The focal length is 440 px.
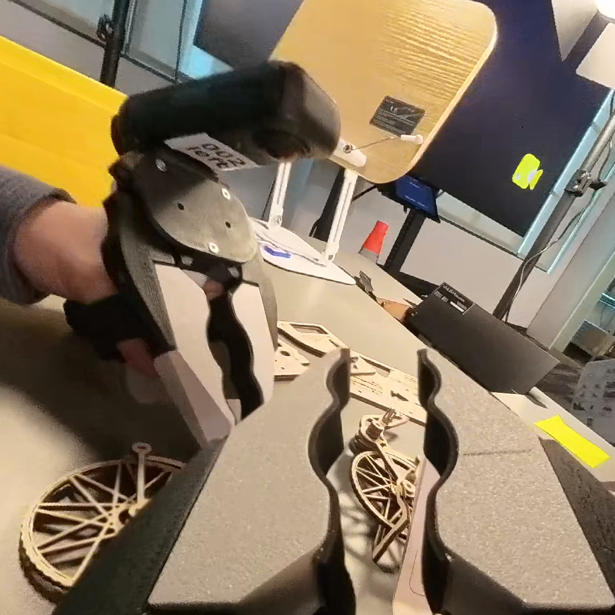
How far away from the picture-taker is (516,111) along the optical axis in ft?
6.282

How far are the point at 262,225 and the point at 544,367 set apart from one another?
506 millimetres

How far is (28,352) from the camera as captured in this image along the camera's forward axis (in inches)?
10.30

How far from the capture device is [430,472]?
0.203m

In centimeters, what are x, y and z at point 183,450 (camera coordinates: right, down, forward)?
(-6.0, 7.5, 22.5)

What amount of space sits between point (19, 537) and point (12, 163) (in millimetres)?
363

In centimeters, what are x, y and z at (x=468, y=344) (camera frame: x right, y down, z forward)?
(24.4, 6.1, 63.1)

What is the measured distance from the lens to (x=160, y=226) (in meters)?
0.227

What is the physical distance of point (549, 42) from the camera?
183.9cm

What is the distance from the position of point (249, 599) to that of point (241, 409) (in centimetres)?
18.5

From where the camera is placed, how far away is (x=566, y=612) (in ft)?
0.163

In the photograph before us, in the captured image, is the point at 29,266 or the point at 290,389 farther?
the point at 29,266

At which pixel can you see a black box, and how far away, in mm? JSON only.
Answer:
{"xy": [485, 344], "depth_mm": 617}

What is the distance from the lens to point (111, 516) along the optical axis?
0.170 metres

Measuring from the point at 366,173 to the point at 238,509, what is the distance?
568mm

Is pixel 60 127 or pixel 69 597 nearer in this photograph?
pixel 69 597

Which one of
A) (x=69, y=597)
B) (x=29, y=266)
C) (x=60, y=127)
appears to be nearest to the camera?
(x=69, y=597)

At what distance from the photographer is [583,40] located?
6.274 feet
